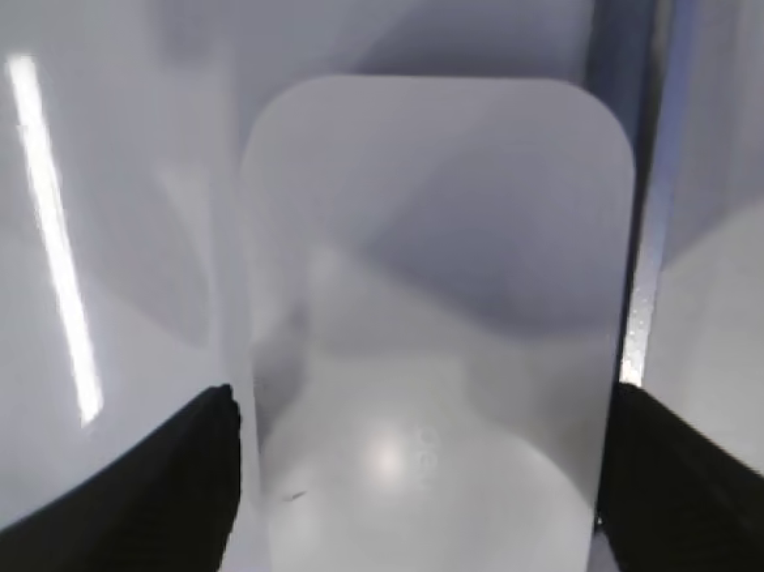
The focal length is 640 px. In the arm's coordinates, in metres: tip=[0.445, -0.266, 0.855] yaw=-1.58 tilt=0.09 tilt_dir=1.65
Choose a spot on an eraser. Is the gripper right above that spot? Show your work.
Eraser: at (431, 301)
Where the gripper would land: (414, 424)
Offset right in the image ~ 0.003 m
Offset up in the image ~ 0.028 m
Image right, in the arm's axes = (cos(yaw), sin(yaw)) = (cos(-1.58), sin(-1.58)) = (-0.009, -1.000)
Image up, in the arm's axes = (-sin(yaw), cos(yaw)) = (1.000, -0.009)
Move = offset right * image right + offset up * image up = 0.003 * (-0.009, -1.000) + 0.028 * (1.000, -0.009) = (0.028, -0.003) m
New position = tip + move = (0.445, -0.266) + (0.028, -0.003) = (0.473, -0.269) m
Length of the move = sqrt(0.028**2 + (-0.003)**2) = 0.028 m
Lined up (within 0.02 m)? 0.028 >= 0.02, so no
